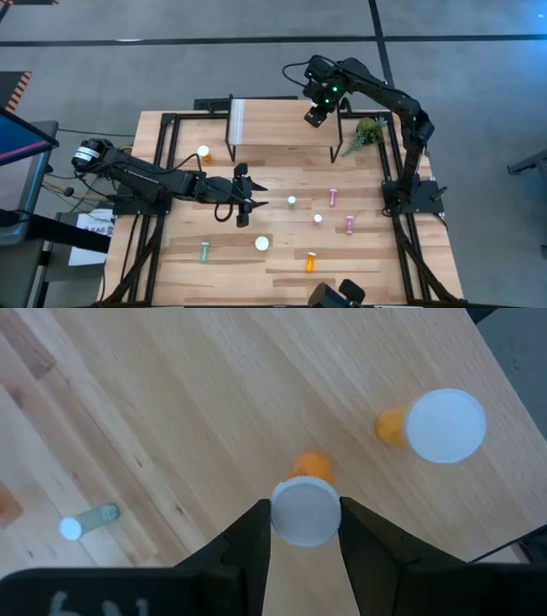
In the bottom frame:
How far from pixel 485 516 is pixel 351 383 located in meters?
0.105

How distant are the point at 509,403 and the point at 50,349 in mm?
452

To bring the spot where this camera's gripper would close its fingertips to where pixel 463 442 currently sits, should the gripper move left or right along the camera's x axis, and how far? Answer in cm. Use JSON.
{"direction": "right", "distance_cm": 5.2}

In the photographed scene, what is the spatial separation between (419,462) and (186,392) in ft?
0.464

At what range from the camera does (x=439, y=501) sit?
15.4cm

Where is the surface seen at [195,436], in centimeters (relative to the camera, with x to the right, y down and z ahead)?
(-5.0, -1.6, 16.8)

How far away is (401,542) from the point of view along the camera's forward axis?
69 millimetres

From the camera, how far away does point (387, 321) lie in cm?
14.6

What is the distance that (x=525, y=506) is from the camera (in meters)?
0.148

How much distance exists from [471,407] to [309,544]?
0.073 m

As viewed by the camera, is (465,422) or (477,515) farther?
(477,515)

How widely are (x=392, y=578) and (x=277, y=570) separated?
0.119 m

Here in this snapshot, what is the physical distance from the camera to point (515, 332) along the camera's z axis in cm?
81.8

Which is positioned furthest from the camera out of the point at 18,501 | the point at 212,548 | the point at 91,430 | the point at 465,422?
the point at 18,501

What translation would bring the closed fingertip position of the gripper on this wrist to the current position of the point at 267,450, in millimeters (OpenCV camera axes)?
(-17, -26, 55)

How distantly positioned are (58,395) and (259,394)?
0.319 meters

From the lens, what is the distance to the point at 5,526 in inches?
14.72

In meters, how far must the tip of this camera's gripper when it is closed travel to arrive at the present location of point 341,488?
0.059

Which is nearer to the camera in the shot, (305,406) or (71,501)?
(305,406)

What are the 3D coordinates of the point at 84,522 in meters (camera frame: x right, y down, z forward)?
(-0.209, 0.064, 0.295)

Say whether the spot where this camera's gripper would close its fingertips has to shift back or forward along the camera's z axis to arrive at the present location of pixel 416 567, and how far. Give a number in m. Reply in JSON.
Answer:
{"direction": "back", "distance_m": 0.052}

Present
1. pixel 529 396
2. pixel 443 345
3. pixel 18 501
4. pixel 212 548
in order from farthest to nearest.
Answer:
pixel 529 396 > pixel 18 501 > pixel 443 345 > pixel 212 548

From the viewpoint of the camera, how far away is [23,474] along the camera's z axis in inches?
14.16

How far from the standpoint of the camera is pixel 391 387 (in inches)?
5.90

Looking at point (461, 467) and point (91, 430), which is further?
point (91, 430)

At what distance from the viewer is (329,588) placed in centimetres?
16.9

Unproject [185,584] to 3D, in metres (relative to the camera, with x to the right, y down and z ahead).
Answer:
(-0.011, 0.015, 0.034)
